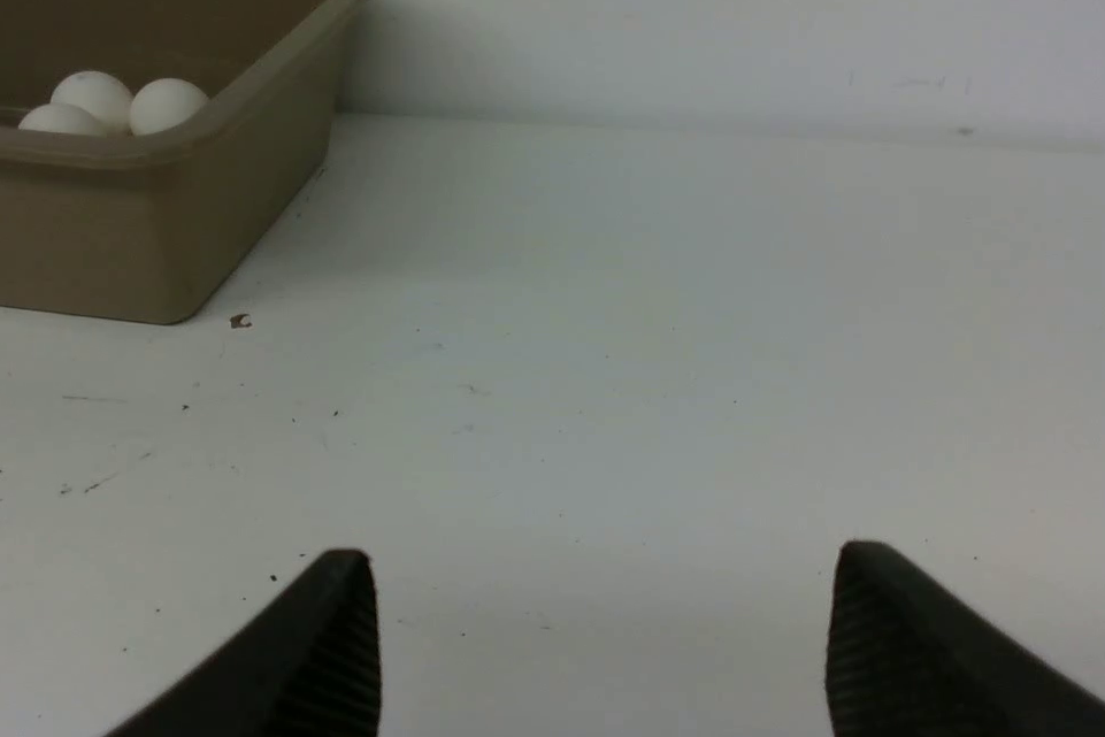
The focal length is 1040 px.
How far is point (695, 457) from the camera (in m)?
0.363
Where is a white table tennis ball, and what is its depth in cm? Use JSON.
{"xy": [168, 101], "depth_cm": 50.5}
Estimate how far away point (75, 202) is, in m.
0.366
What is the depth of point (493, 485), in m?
0.348
